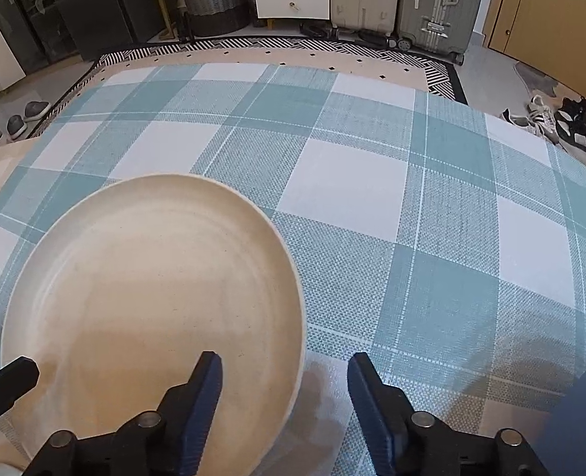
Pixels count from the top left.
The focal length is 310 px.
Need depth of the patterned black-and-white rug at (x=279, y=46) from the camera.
55.4in
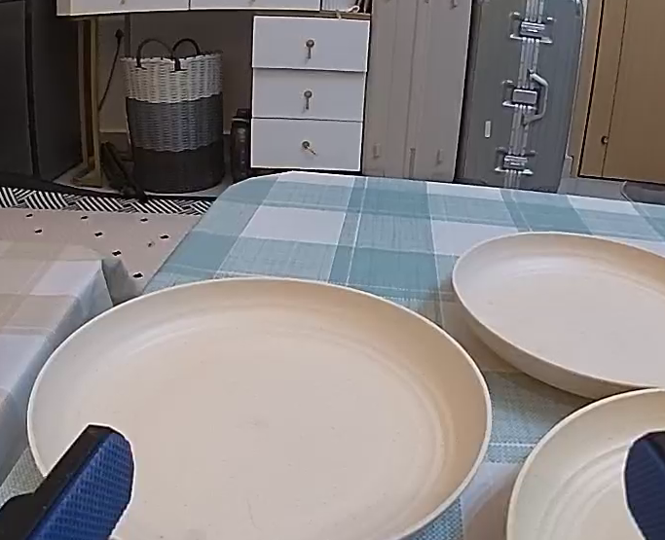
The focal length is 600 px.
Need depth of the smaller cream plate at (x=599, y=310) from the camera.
17.5in
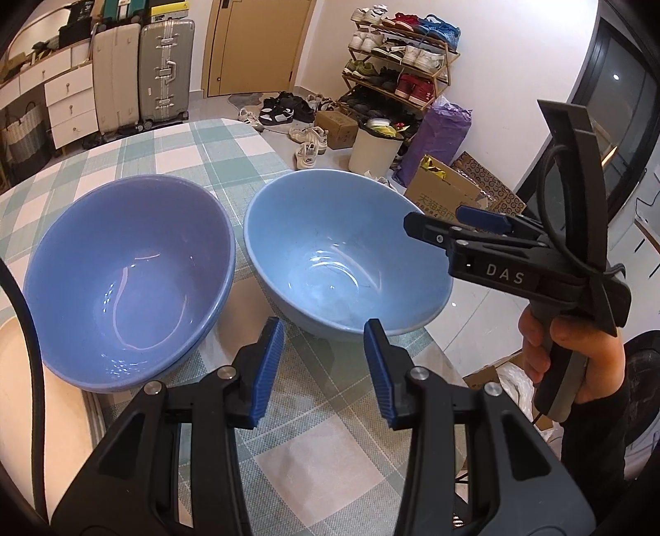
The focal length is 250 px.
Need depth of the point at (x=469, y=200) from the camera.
42.7in
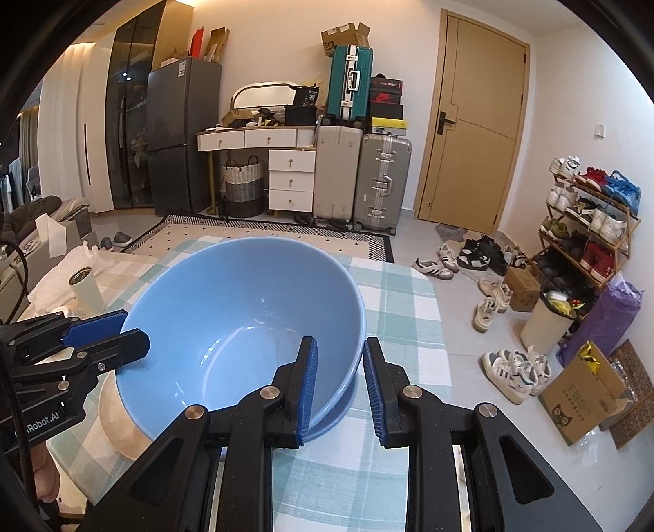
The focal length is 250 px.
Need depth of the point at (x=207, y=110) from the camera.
71.1in
